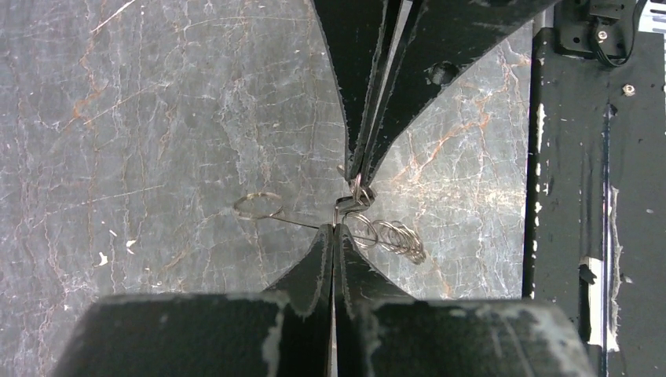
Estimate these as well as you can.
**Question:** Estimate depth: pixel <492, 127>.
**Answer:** Seen from the camera, pixel <492, 127> lies at a depth of 11.9 inches.

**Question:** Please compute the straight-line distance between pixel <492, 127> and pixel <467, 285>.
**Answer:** The vector from pixel <492, 127> to pixel <467, 285> has a length of 5.5 inches.

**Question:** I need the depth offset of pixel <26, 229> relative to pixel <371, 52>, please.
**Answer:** Seen from the camera, pixel <26, 229> lies further off than pixel <371, 52> by about 7.6 inches.

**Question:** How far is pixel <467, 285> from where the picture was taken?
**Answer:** The range from the camera to pixel <467, 285> is 11.0 inches.

